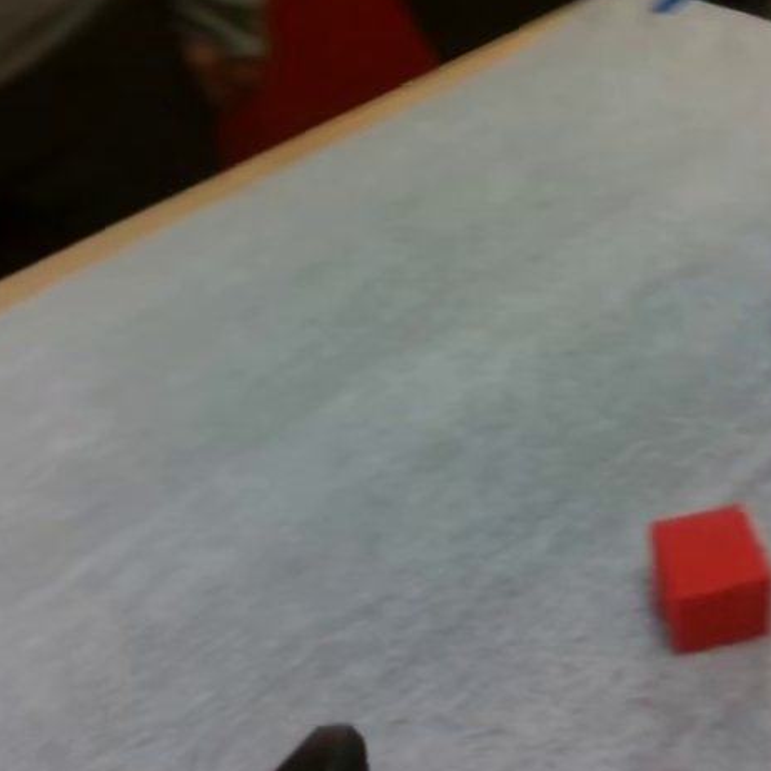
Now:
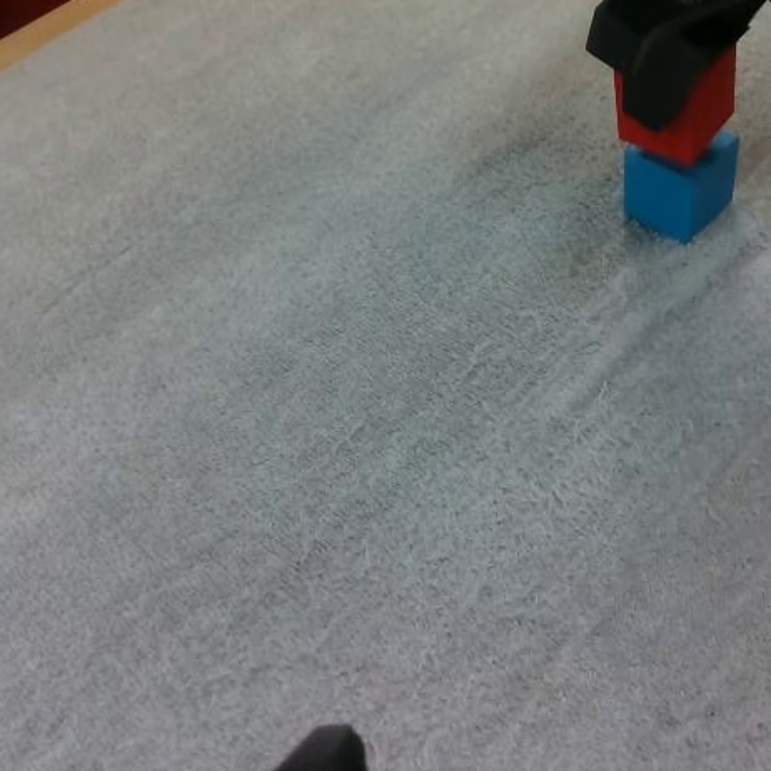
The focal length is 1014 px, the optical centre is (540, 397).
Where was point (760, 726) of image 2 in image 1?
out of view
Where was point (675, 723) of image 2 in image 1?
out of view
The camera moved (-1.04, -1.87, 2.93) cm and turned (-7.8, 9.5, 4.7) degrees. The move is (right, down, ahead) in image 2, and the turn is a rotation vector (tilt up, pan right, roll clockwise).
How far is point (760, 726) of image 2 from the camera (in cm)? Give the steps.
Match in image 1: out of view, so can't triangulate
Depth ≈ 34.0 cm
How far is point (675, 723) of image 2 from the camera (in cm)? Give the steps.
Match in image 1: out of view, so can't triangulate
Depth ≈ 34.1 cm
